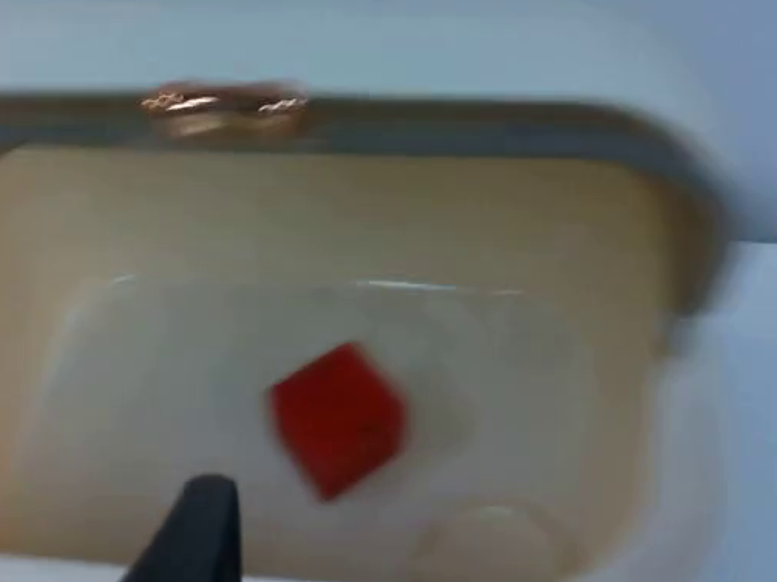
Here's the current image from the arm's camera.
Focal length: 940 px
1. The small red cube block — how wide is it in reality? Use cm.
~6.0 cm
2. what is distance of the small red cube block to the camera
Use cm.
~46.7 cm
